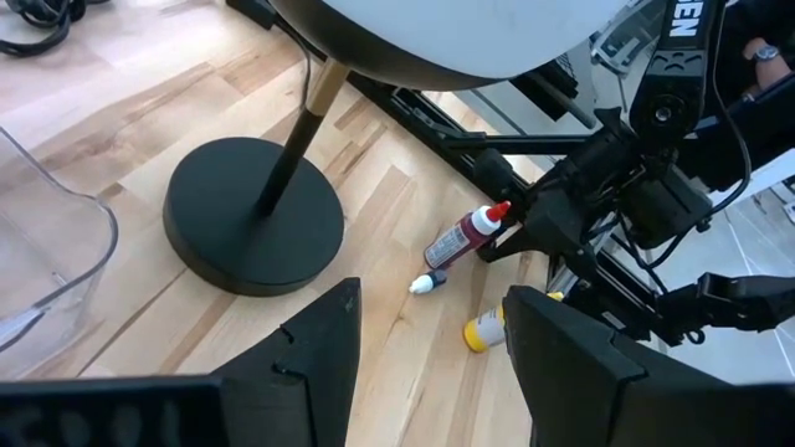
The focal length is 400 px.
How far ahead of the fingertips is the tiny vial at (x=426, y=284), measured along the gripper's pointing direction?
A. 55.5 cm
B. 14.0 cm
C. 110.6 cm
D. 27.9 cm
D
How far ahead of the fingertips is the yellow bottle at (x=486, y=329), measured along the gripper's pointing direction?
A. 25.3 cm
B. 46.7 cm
A
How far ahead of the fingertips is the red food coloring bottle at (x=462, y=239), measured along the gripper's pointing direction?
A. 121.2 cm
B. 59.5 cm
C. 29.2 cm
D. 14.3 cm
C
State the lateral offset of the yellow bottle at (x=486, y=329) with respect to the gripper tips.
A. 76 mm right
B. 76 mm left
A
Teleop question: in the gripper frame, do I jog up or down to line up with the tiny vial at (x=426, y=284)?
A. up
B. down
B
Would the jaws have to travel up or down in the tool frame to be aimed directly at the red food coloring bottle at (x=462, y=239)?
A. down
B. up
A
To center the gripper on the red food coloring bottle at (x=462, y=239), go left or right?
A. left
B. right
B
